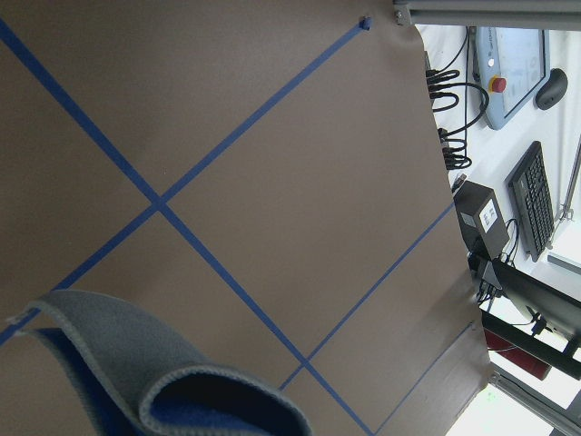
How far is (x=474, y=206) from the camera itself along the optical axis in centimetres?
94.2

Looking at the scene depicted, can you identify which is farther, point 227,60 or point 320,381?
point 320,381

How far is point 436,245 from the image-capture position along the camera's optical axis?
0.811 metres

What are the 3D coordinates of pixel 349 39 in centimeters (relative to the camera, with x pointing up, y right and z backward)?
(21.7, 7.0, -50.6)

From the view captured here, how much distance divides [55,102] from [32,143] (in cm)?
3.9

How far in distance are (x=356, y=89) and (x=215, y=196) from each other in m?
0.230

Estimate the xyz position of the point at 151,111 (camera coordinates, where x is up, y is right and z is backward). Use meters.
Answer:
(0.103, -0.132, -0.398)

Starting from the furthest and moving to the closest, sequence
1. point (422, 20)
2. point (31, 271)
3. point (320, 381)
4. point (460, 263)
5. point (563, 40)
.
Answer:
point (563, 40) > point (460, 263) > point (320, 381) > point (422, 20) > point (31, 271)

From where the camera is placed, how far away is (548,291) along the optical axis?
84.5 cm

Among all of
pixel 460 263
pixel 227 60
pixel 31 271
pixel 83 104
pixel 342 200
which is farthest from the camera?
pixel 460 263

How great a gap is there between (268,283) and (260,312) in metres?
0.044

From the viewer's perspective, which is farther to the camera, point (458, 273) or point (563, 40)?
point (563, 40)

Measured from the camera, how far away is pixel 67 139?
1.198ft

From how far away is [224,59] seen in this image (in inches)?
16.65

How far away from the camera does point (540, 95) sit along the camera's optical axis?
100.8 centimetres

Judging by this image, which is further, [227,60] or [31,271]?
[227,60]

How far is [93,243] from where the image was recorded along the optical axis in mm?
412

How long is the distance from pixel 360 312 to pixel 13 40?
2.015 ft

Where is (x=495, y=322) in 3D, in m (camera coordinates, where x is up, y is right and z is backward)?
(-0.265, 0.528, -1.092)

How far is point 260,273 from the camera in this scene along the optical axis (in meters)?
0.561

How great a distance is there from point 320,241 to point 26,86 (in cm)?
39.6

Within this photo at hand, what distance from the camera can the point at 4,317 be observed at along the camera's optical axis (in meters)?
0.387

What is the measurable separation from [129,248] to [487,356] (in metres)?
1.142
